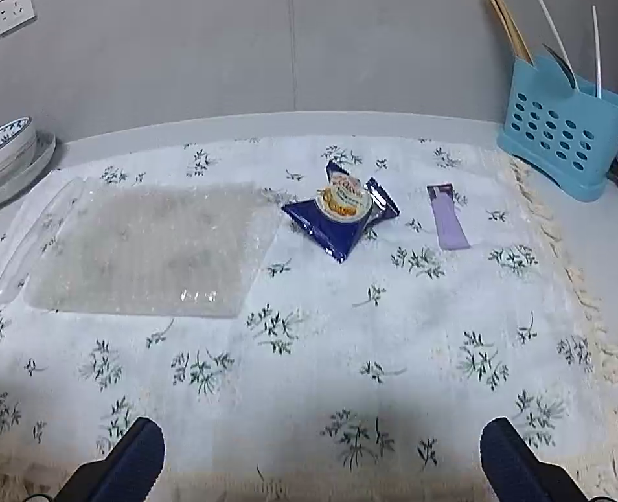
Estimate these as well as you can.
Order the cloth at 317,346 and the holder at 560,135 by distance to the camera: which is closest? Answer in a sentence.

The cloth is closer.

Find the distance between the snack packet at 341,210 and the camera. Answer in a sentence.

It's about 33.3 cm away.

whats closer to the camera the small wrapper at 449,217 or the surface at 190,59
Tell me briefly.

The small wrapper at 449,217.

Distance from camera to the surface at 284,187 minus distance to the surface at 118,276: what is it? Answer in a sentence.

It's 8.1 cm deeper.

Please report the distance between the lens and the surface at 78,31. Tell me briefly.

Approximately 45.7 cm.

